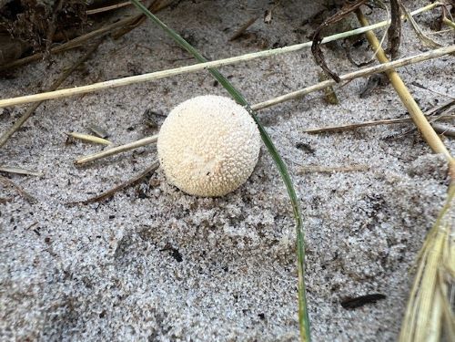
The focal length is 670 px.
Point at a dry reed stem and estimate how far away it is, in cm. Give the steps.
Position in the image: (117, 150)
Edges: (75, 163), (157, 137)
Span in the image = √((157 - 75)² + (163 - 137)²) = 86 px
True span ≈ 2.7 cm
Depth = focal length × true span / span in the image = 670 × 2.7 / 86 = 21.0 cm
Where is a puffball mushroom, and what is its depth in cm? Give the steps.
Position in the image: (208, 146)
Edges: (164, 171), (253, 120)
Span in the image = √((253 - 164)² + (171 - 120)²) = 103 px
True span ≈ 2.8 cm
Depth = focal length × true span / span in the image = 670 × 2.8 / 103 = 18.2 cm
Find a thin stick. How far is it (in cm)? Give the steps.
Position in the image: (120, 186)
Edges: (68, 204), (158, 165)
Span in the image = √((158 - 68)² + (204 - 165)²) = 98 px
True span ≈ 2.9 cm
Depth = focal length × true span / span in the image = 670 × 2.9 / 98 = 19.8 cm
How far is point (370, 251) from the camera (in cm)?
17.9
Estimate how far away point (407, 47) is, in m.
0.242
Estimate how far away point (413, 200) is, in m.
0.184
